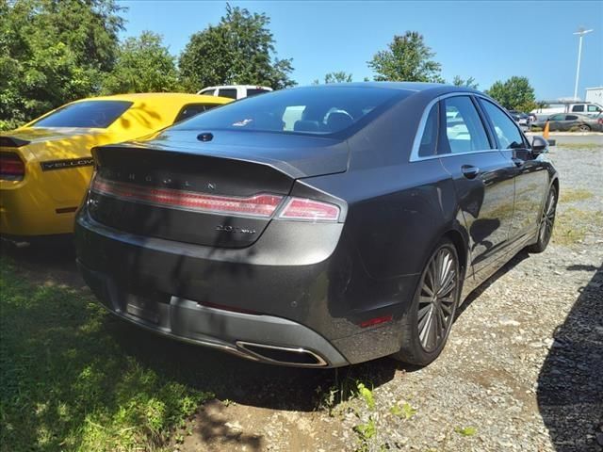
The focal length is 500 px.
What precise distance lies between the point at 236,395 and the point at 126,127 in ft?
9.94

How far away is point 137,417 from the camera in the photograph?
2.34 metres

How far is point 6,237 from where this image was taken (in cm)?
415

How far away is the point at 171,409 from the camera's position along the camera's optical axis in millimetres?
2426

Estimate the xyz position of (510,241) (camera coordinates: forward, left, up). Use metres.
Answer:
(3.91, -1.63, -0.12)

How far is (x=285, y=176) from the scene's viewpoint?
2.04 m

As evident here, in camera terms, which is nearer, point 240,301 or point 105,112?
point 240,301

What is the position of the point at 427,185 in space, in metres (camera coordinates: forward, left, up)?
(2.56, -0.64, 0.20)

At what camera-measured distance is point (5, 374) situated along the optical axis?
8.61 ft

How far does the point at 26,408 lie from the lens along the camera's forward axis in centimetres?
237

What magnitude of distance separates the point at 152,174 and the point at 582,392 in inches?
95.8

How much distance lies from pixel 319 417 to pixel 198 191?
4.10ft

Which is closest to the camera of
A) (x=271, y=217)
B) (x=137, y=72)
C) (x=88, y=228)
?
(x=271, y=217)

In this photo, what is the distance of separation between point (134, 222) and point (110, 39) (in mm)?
29416

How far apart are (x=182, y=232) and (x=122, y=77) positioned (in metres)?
15.4

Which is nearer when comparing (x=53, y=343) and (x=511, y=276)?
(x=53, y=343)

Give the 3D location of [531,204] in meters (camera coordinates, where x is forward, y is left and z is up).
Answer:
(4.32, -1.99, 0.18)

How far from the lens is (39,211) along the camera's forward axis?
3.95 metres

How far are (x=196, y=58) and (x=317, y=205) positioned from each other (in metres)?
29.9

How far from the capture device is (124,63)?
1903 centimetres

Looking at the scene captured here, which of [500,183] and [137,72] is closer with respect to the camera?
[500,183]

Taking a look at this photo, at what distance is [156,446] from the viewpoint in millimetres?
2238

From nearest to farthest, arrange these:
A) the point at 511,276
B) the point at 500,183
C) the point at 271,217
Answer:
1. the point at 271,217
2. the point at 500,183
3. the point at 511,276
